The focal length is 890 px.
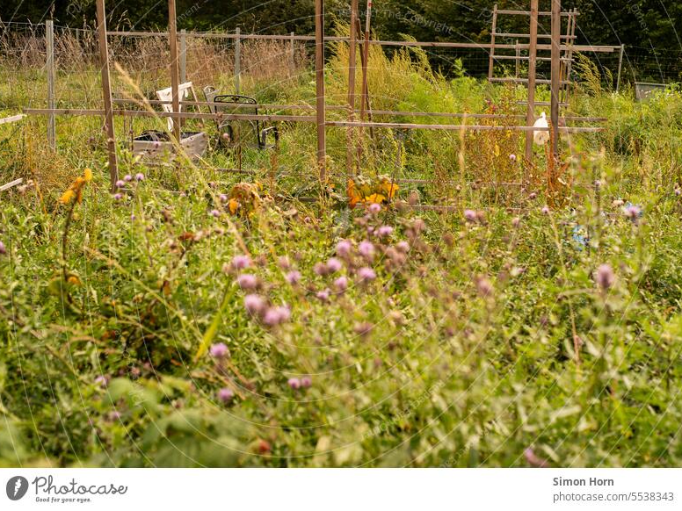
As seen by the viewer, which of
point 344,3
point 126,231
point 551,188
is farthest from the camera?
point 344,3

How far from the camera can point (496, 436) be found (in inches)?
76.9

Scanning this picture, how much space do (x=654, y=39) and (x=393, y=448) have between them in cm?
1270

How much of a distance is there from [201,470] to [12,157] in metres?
4.38

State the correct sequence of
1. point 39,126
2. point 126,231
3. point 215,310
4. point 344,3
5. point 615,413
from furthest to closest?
1. point 344,3
2. point 39,126
3. point 126,231
4. point 215,310
5. point 615,413

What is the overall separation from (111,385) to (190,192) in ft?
5.33

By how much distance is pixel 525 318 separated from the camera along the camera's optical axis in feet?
8.72

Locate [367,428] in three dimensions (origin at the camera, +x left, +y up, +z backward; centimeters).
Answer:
(-6, -38, -194)

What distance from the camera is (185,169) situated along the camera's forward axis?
4003mm

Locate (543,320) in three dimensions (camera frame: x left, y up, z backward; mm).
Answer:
(-603, -195, -2641)

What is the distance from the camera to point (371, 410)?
1960mm

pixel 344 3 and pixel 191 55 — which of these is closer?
pixel 191 55

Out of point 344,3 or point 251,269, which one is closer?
point 251,269

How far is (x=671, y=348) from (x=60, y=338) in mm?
1587

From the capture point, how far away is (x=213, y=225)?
3.06m

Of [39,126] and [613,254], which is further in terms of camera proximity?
[39,126]

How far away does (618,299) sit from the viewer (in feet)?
7.86

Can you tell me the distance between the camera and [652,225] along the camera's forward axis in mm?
3501

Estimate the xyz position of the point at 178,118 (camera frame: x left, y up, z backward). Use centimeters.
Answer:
(94, 80, -514)

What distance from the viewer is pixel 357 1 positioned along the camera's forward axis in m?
6.11

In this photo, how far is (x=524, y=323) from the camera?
8.70 feet

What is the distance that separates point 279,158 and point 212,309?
13.1ft

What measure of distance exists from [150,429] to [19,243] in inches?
53.9
